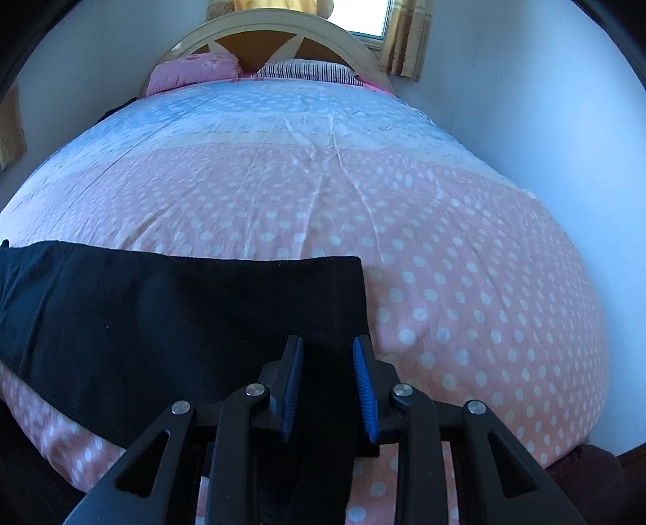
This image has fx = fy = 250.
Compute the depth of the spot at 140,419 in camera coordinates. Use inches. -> 3.1 inches
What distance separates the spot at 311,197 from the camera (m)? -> 0.227 meters
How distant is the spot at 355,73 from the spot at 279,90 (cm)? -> 88.3 centimeters
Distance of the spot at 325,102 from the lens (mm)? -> 593 millimeters
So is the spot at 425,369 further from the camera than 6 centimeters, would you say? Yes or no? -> yes
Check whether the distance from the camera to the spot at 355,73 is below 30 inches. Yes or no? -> no
